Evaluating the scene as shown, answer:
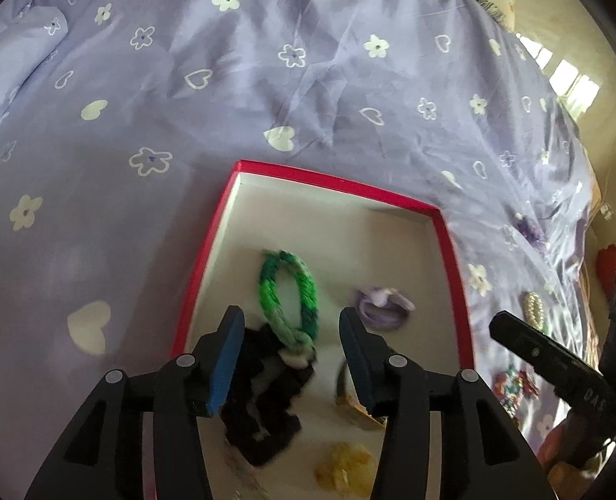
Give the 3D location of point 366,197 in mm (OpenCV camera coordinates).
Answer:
(57, -51, 237)

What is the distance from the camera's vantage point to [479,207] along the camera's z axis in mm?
312

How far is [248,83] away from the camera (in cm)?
26.8

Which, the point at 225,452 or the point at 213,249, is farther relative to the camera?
the point at 213,249

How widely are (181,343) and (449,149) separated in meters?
0.452

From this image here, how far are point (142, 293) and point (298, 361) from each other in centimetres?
10.9

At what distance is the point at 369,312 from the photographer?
0.182 metres

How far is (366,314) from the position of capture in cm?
18.1

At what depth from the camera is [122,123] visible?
19.6cm

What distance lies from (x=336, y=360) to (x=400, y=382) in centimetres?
10.4

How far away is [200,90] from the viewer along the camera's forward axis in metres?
0.246

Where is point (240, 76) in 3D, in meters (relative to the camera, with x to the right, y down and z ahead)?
(-0.083, -0.225, 0.263)

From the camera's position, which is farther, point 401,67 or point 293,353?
point 401,67

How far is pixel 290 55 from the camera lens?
286mm

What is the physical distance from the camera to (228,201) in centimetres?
19.5

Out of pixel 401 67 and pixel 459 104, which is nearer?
pixel 401 67

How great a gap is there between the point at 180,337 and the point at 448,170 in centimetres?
38.7

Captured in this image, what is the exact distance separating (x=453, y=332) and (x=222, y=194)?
22.4 cm

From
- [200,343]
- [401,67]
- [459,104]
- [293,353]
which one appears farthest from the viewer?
[459,104]

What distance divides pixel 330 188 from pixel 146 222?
162mm

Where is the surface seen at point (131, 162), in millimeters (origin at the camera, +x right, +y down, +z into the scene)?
(-161, -81, 181)

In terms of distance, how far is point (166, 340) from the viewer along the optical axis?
132mm

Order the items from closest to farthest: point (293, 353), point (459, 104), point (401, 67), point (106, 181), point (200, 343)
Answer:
point (200, 343), point (293, 353), point (106, 181), point (401, 67), point (459, 104)
